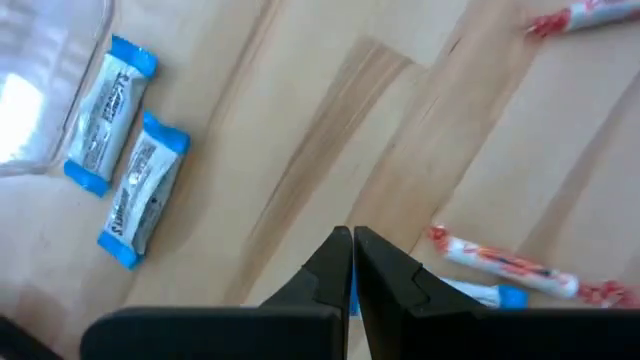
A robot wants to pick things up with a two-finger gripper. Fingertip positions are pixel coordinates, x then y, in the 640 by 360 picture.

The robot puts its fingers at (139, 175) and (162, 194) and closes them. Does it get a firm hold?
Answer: No

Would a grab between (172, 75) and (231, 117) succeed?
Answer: No

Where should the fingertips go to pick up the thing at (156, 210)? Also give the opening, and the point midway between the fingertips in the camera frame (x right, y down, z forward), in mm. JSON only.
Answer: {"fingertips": [[114, 173], [180, 213]], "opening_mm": 51, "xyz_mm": [-109, 7, 200]}

